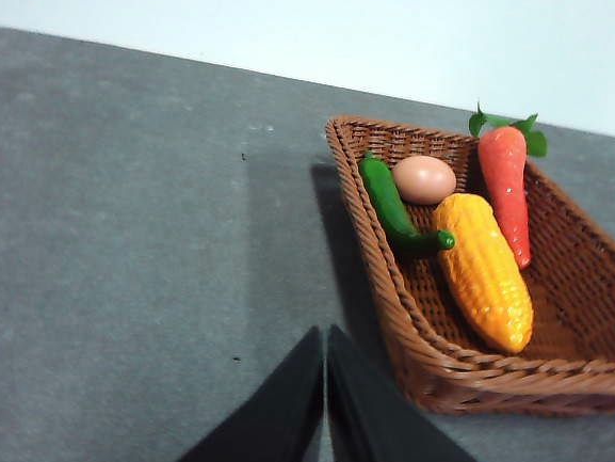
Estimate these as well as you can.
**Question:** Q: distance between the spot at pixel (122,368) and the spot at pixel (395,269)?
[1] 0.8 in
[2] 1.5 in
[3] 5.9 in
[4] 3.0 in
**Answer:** 3

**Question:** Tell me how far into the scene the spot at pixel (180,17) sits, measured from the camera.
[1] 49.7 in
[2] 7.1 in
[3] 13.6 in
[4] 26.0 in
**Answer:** 4

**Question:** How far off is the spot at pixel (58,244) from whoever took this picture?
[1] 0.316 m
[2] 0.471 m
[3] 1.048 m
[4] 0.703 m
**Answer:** 1

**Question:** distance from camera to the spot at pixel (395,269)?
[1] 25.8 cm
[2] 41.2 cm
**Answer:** 1

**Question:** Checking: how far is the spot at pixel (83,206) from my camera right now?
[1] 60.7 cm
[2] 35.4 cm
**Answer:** 2

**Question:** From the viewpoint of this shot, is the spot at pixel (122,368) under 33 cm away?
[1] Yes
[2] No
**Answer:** 1

